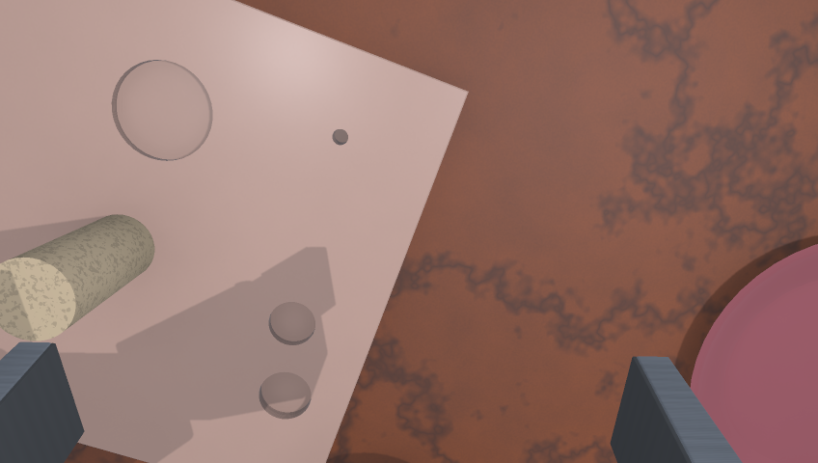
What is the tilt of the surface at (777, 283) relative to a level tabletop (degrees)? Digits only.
23
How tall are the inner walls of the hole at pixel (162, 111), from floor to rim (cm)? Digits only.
0.4
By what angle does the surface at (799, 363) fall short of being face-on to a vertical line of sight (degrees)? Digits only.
0
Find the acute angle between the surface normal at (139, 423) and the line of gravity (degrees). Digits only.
0
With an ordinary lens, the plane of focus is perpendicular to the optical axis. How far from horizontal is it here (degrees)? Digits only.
14
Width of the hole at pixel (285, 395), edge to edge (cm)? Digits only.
2.1
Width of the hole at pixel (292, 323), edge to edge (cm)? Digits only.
1.8
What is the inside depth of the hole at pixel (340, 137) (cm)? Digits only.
1.2
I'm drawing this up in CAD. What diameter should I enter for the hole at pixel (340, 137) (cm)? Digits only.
0.6
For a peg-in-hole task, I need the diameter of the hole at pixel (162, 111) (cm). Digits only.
3.6
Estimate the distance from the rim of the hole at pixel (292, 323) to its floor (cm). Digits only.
0.4
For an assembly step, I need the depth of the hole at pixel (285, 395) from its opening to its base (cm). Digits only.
0.5
